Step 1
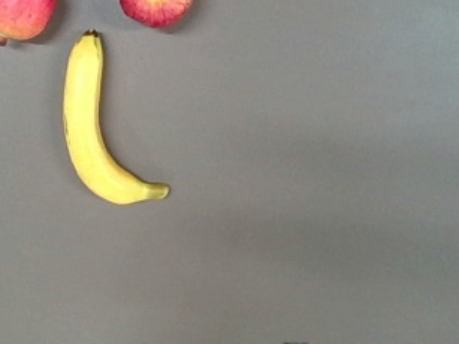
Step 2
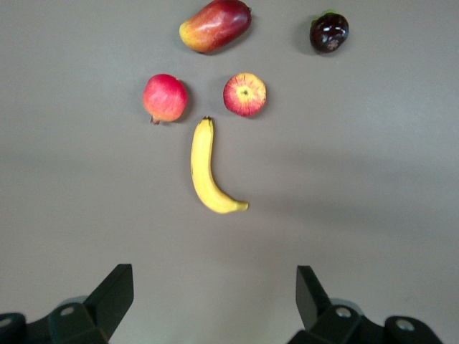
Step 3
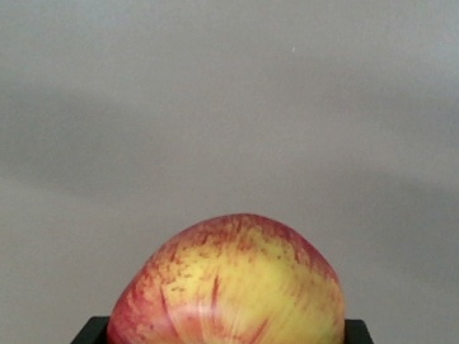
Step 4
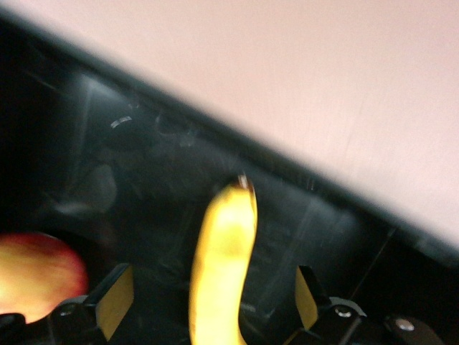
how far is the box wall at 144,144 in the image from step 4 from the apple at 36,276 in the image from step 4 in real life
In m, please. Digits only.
0.106
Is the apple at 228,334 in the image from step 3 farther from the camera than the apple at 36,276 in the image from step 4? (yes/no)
No
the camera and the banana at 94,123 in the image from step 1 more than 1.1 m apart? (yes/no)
No
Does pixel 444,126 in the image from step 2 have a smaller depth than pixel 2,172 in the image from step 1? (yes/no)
Yes
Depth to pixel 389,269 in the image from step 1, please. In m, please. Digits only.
0.680
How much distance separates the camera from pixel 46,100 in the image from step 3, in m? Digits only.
0.357
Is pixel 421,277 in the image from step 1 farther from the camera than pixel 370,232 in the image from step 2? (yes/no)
Yes
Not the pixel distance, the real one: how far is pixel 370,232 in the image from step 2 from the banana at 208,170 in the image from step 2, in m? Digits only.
0.346
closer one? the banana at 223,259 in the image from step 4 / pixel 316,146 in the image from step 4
banana at 223,259 in the image from step 4
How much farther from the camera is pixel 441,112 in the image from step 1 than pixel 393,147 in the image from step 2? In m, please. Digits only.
0.129
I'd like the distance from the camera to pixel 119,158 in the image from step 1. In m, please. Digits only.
0.627
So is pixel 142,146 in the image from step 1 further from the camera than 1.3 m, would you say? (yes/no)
No
